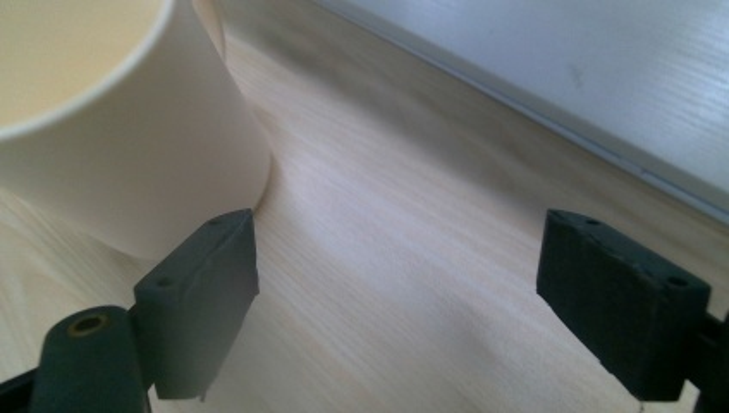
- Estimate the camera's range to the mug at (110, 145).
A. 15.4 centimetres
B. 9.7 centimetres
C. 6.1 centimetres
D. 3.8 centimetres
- B
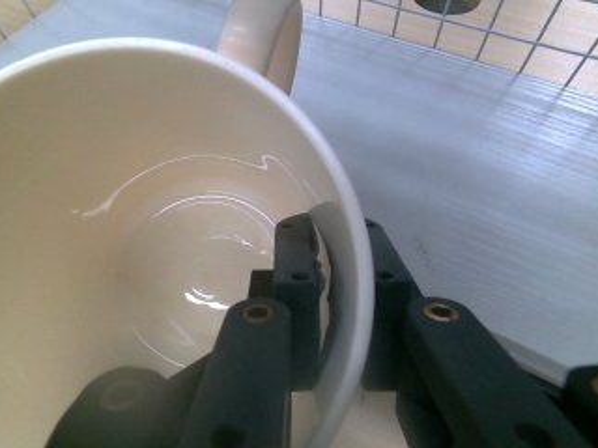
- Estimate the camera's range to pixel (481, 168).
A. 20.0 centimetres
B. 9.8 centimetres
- A
